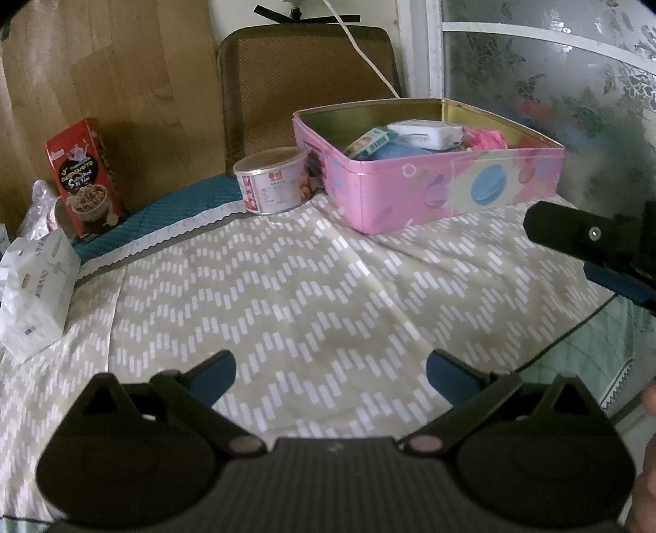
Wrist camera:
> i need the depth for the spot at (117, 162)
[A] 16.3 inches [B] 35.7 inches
A
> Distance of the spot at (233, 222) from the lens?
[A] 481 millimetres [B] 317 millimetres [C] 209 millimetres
B
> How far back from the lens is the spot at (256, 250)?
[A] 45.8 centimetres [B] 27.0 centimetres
B
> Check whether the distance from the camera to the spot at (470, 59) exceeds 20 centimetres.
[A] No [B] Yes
B
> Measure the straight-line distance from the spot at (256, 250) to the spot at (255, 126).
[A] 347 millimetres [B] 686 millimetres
A
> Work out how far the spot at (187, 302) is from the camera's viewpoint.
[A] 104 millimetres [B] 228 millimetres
B
